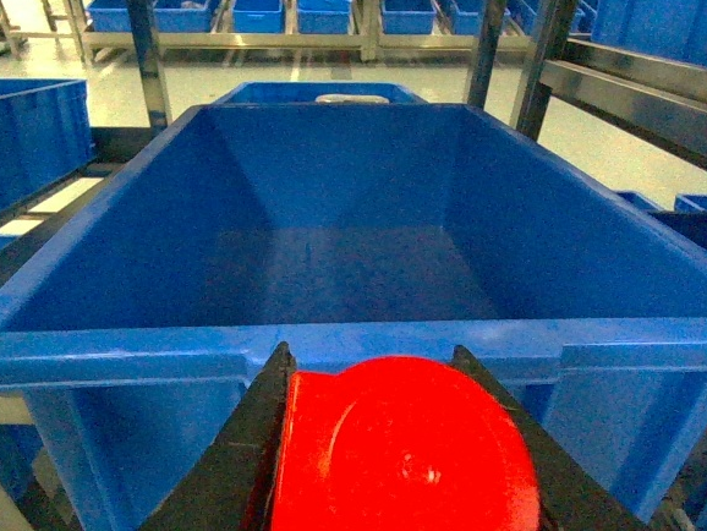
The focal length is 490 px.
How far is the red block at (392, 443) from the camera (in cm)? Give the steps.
Actual size ~ 3.2 cm
Endpoints: (281, 443), (524, 443)
Apparent size = 524 - 281 = 243 px
Depth = focal length * actual size / apparent size = 490 * 3.2 / 243 = 6.5 cm
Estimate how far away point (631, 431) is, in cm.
22.0
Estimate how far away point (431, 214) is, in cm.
65.9
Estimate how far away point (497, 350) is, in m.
0.178
